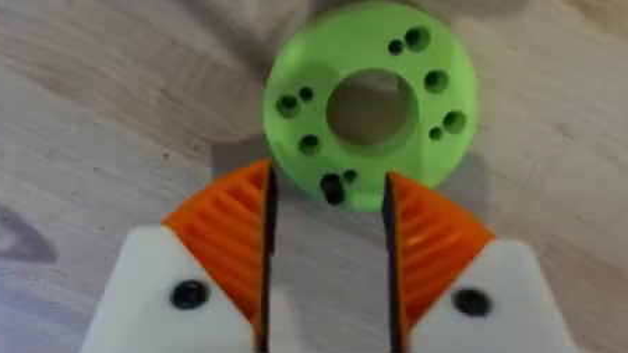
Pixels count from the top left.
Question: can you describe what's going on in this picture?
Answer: a gripper with two orange, ridged fingertips on white mounts is reaching over a pale wood-look surface. just ahead of the fingers is a flat, bright green ring with a big hole in the middle and smaller holes around it. a small dark piece that looks like a screw is at the ring's near edge.

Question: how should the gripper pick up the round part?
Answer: open the fingers wide enough to straddle it, or put one finger in the center hole and pinch the rim gently.

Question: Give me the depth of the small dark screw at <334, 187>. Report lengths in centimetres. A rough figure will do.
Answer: ~22 cm

